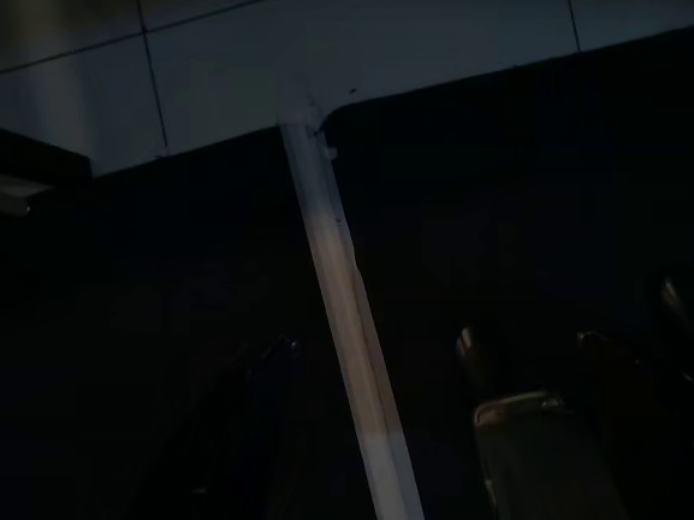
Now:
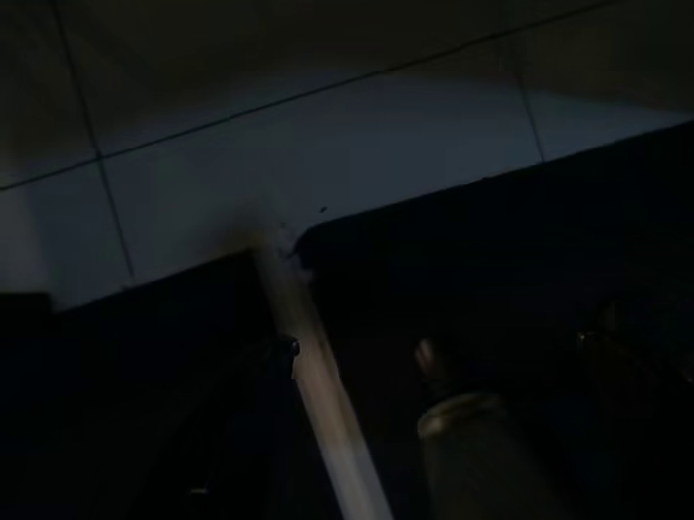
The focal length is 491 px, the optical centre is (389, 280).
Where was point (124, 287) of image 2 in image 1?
[158, 156]
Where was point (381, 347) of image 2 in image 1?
[399, 229]
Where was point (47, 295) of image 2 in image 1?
[88, 159]
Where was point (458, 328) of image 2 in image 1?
[477, 215]
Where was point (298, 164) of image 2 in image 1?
[332, 44]
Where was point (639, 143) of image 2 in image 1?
[684, 36]
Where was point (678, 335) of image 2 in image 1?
out of view
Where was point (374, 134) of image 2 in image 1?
[408, 16]
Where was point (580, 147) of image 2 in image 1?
[619, 38]
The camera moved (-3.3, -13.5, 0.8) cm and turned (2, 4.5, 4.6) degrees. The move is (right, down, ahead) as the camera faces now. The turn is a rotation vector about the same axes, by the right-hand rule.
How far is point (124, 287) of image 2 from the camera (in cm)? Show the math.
In image 1: (158, 156)
Lens distortion: small
Corrected for the turn = (158, 156) rotated by (-2, -4.5, -4.6) degrees = (102, 190)
Disparity in y = 190 - 287 = -97 px
Pixels from centre = 190 - 280 = -90 px
Depth = (focal length * move down - pixels from centre * move ahead) / disparity = (491 * (-13.5) - (-90) * 0.8) / (-97) = (-6628.5 - (-72)) / (-97) = -6556.5 / (-97) = 67.6 cm
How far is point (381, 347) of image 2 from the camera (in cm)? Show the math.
In image 1: (399, 229)
Lens distortion: small
Corrected for the turn = (399, 229) rotated by (-2, -4.5, -4.6) degrees = (357, 247)
Disparity in y = 247 - 347 = -100 px
Pixels from centre = 247 - 280 = -33 px
Depth = (focal length * move down - pixels from centre * move ahead) / disparity = (491 * (-13.5) - (-33) * 0.8) / (-100) = (-6628.5 - (-26.4)) / (-100) = -6602.1 / (-100) = 66.0 cm
